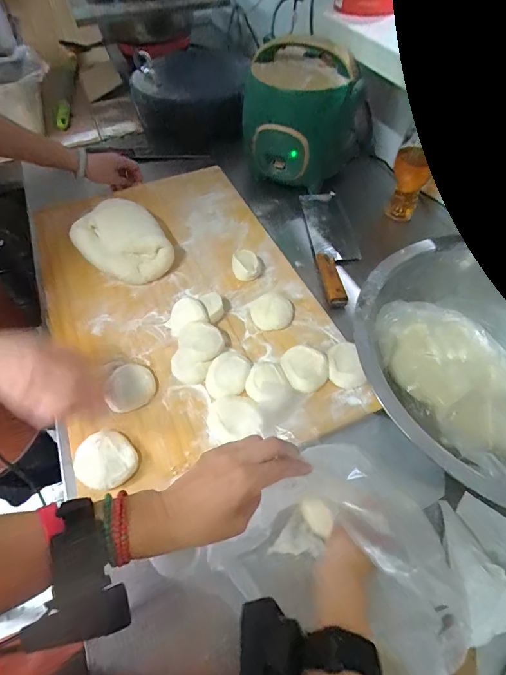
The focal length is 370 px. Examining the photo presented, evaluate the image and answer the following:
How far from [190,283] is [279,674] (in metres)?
0.533

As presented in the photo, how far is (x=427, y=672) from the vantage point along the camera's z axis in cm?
29.9

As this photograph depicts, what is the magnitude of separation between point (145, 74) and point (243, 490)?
1090mm

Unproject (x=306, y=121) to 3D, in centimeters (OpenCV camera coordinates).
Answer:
(10.4, -41.9, 72.4)

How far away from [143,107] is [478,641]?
1.176 meters

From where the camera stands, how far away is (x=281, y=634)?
270mm

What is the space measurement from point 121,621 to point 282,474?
163mm

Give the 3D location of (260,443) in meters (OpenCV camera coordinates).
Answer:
(0.007, 0.093, 0.329)

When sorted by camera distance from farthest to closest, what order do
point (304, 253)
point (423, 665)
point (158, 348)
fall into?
1. point (304, 253)
2. point (158, 348)
3. point (423, 665)

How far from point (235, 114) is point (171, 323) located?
0.567m

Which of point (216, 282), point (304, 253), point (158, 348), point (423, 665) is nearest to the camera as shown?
point (423, 665)

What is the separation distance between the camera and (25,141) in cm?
69.7

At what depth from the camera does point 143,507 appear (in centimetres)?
30.2

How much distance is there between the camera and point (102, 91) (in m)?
1.111

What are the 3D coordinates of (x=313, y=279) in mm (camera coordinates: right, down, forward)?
(108, -105, 673)

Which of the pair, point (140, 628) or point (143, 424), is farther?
point (143, 424)

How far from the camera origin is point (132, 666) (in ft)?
1.237

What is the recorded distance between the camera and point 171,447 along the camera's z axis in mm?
475

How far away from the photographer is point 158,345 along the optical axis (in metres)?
0.574

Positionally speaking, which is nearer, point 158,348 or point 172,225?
point 158,348

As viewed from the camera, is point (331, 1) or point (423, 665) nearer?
point (423, 665)

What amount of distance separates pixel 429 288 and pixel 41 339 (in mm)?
542

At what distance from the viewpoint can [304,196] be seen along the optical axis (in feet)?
2.625
